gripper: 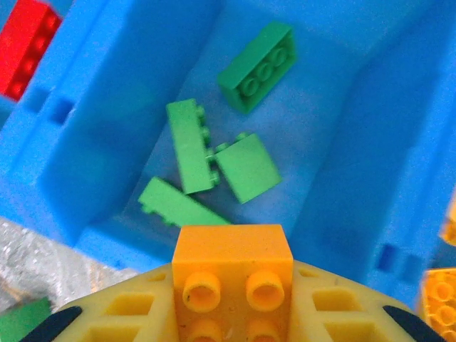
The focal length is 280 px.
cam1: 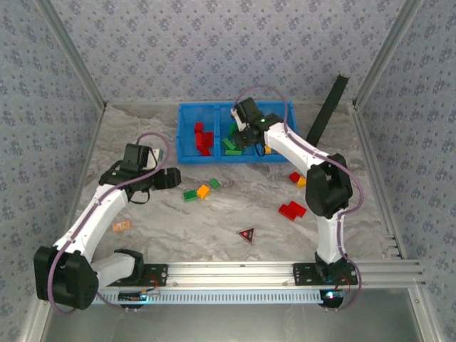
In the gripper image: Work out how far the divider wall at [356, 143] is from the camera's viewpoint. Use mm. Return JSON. {"estimate_mm": 174}
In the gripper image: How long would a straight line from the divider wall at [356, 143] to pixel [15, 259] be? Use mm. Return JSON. {"estimate_mm": 259}
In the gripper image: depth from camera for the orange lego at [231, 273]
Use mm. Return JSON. {"estimate_mm": 72}
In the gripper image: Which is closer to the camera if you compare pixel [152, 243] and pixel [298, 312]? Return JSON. {"estimate": "pixel [298, 312]"}
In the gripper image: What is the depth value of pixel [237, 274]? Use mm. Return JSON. {"estimate_mm": 72}
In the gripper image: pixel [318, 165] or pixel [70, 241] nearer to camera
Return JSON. {"estimate": "pixel [70, 241]"}
